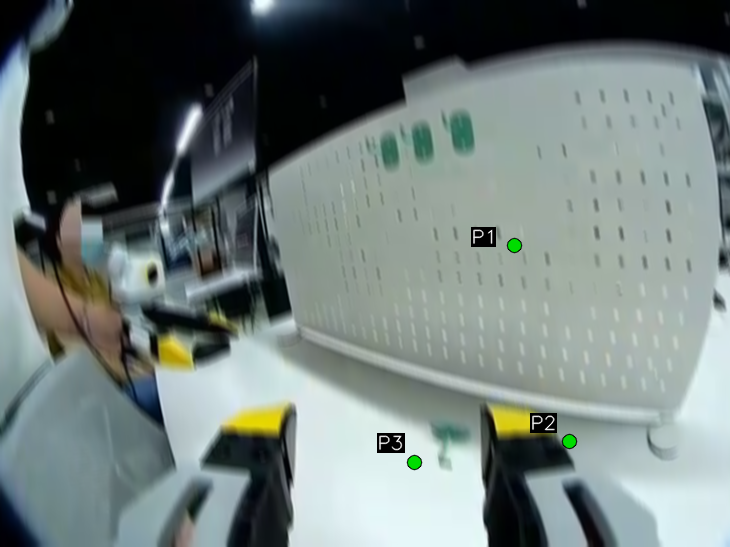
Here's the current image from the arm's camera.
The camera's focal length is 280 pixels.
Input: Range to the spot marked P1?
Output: ~255 mm.
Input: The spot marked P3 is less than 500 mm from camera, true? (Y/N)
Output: Y.
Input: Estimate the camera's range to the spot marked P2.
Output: ~194 mm.
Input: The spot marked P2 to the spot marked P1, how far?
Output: ~219 mm.
